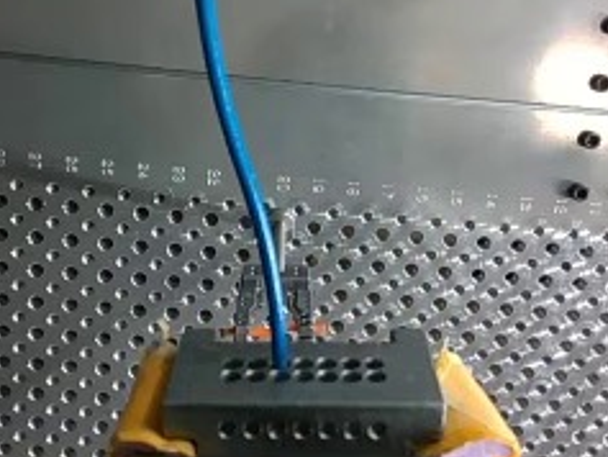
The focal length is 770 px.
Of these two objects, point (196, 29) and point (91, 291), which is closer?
point (196, 29)

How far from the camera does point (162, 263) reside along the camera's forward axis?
451 millimetres

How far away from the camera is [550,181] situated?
1.456ft

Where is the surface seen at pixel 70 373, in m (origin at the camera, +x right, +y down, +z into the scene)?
(-0.143, 0.089, 0.468)

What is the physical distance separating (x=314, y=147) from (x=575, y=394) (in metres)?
0.226

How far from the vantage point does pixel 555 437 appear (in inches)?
19.18

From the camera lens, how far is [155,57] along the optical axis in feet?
1.379

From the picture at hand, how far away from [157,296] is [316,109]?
14.5 cm

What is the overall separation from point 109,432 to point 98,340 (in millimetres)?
62

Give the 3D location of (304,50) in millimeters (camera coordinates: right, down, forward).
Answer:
(0, -96, 422)

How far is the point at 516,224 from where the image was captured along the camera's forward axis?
45.0cm

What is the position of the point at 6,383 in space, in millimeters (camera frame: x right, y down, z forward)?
(-182, 95, 468)

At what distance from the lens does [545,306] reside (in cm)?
46.4

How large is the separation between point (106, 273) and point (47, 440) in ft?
0.385

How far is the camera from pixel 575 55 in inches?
16.77

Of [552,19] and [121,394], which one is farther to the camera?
[121,394]

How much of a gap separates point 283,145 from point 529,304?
0.575 feet

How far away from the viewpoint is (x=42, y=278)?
0.451 m

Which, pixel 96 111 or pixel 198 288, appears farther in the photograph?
pixel 198 288

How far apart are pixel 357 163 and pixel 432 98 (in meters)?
0.053

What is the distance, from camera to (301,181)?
44.0 centimetres
